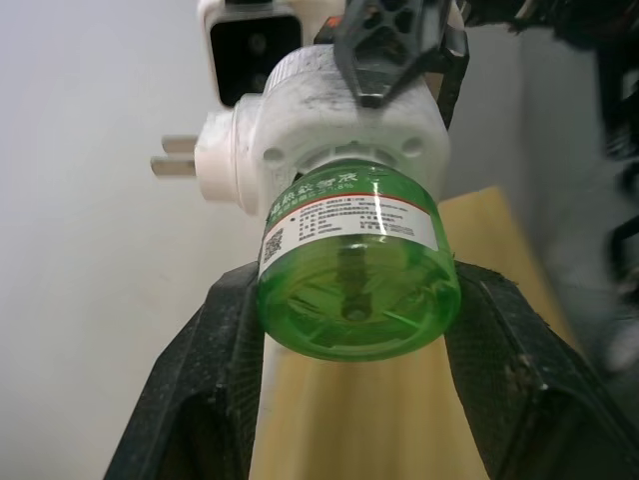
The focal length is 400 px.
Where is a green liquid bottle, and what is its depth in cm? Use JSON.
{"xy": [357, 285], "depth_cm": 7.5}
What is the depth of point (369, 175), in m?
0.083
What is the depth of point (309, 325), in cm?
8.1
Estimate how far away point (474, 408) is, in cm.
7.3
